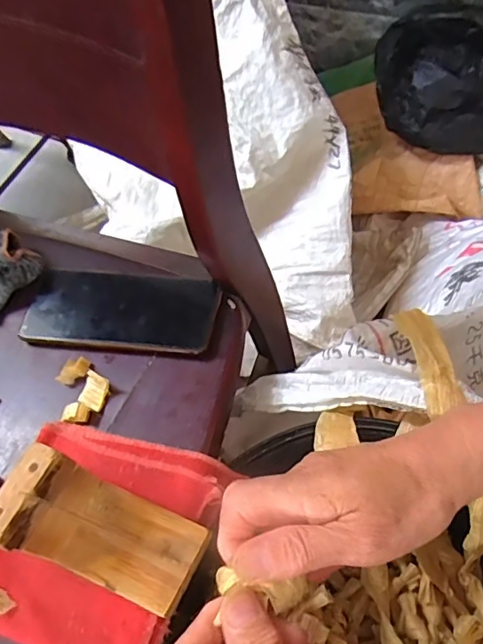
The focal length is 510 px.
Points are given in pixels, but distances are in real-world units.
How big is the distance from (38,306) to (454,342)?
15.18 inches

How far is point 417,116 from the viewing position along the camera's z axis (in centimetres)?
90.5

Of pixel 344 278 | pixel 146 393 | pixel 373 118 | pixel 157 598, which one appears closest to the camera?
pixel 157 598

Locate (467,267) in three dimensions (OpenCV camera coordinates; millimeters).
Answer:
(291, -66, 621)

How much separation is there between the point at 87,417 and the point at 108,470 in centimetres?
5.3

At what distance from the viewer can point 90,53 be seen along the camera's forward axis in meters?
0.373

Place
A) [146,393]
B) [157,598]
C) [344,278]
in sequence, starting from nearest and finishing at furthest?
[157,598] → [146,393] → [344,278]

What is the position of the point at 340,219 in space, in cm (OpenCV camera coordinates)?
(14.9, -13.9, 74.1)

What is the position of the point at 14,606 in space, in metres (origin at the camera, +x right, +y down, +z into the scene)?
(-0.148, 0.195, 0.358)

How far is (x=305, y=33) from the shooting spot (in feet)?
3.648

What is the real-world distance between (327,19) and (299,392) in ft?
2.950

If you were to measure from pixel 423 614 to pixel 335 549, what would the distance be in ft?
1.119

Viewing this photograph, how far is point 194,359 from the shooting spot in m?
0.448

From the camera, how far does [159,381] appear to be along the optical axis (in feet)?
1.448

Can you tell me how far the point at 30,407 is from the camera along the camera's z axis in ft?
1.501

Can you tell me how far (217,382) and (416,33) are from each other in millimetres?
800

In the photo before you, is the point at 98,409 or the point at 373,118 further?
the point at 373,118

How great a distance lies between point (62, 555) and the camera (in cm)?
35.9

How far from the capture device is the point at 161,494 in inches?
15.11

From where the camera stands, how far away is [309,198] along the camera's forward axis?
0.776 meters

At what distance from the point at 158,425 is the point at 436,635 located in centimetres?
34.2

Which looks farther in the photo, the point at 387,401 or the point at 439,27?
the point at 439,27

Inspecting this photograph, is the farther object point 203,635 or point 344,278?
point 344,278
